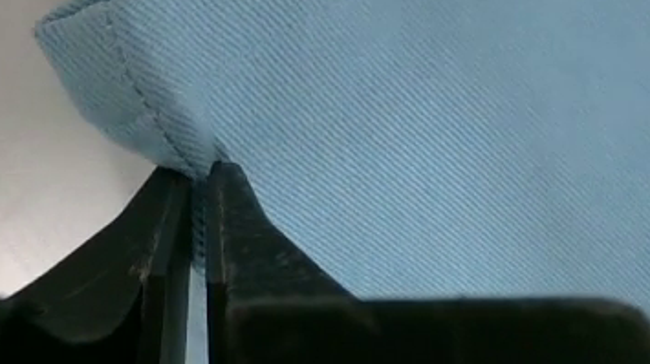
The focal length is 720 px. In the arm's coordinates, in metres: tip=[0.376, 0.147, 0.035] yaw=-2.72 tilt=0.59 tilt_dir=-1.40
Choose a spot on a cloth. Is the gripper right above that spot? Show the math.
Cloth: pixel (518, 13)
Spot straight below the gripper: (192, 141)
Error right in the picture ≈ 0.077 m
Error up in the picture ≈ 0.028 m
Picture right, in the arm's axes = (cos(yaw), sin(yaw)) = (cos(-2.72), sin(-2.72)) = (-0.912, -0.409)
Picture up, in the arm's axes = (-sin(yaw), cos(yaw)) = (0.409, -0.912)
Move = error right × picture right + error up × picture up = 0.077 × (-0.912, -0.409) + 0.028 × (0.409, -0.912) = (-0.059, -0.057) m
New position = tip + move = (0.376, 0.147) + (-0.059, -0.057) = (0.317, 0.090) m
Length of the move = √((-0.059)² + (-0.057)²) = 0.082 m
Lined up (within 0.02 m)? 0.082 ≥ 0.02, so no
